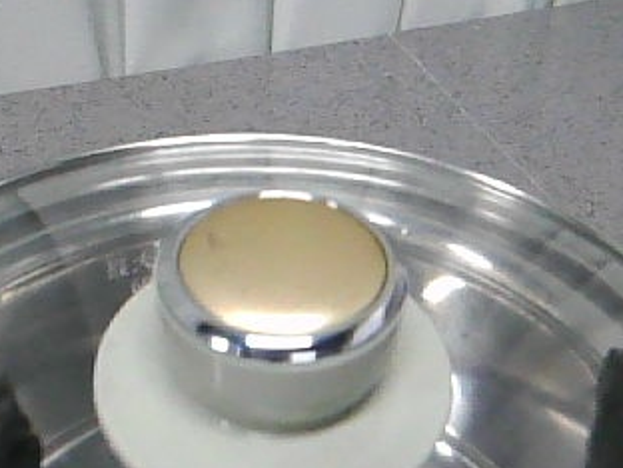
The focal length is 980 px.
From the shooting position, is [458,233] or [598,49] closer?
[458,233]

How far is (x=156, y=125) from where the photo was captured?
1.804ft

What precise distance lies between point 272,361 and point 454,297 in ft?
0.44

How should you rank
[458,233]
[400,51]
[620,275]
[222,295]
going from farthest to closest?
[400,51], [458,233], [620,275], [222,295]

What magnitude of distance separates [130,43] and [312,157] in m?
0.31

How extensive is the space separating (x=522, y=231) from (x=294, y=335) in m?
0.13

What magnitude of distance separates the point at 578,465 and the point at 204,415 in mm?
125

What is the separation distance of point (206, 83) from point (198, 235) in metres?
0.42

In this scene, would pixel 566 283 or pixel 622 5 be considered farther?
pixel 622 5

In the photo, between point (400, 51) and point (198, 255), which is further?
point (400, 51)

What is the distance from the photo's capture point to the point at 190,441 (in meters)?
0.17

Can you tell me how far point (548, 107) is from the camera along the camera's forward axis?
596 millimetres

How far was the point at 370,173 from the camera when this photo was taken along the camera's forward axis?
295 mm

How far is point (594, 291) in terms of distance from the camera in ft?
0.87

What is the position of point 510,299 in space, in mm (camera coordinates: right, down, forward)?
(57, 19, 280)

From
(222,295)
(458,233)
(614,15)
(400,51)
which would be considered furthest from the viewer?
(614,15)

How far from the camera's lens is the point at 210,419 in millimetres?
178

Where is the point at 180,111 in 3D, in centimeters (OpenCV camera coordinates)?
(-7.5, -7.0, 56.3)

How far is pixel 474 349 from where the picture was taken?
0.29 metres

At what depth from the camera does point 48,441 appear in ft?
0.90

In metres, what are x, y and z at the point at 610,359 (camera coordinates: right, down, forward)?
(0.035, 0.015, 0.115)

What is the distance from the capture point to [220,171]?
0.966 feet

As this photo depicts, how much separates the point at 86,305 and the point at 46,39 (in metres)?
0.30
